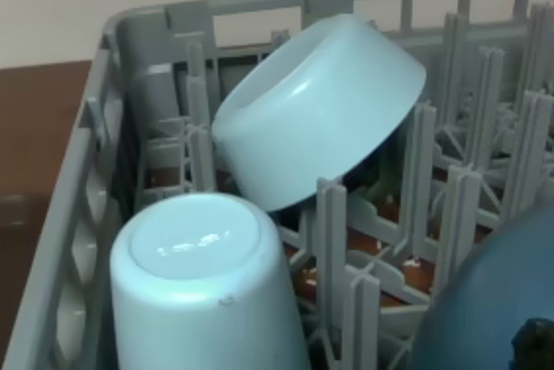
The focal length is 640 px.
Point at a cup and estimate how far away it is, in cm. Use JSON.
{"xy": [211, 313], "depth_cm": 19.3}
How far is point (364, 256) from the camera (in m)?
0.323
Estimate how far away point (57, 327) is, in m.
0.222
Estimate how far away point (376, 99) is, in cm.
29.1
